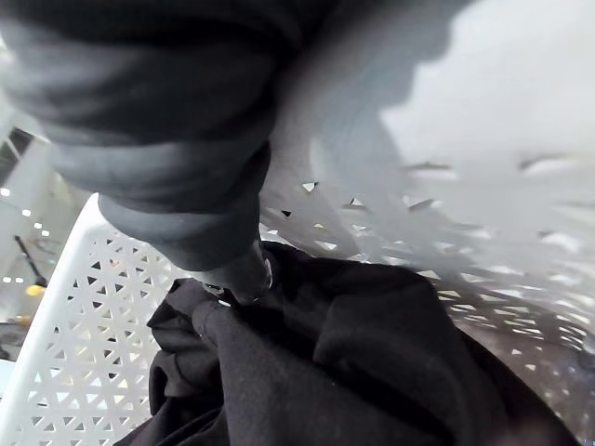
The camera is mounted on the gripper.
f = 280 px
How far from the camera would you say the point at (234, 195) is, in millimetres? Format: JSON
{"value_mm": 61}
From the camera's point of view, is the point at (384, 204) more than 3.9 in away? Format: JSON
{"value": false}
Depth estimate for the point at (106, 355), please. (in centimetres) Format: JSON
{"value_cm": 19.2}
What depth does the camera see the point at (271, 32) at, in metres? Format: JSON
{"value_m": 0.044}
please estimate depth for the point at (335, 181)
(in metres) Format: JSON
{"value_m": 0.070}
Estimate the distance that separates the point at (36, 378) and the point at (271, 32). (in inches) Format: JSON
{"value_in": 8.7}
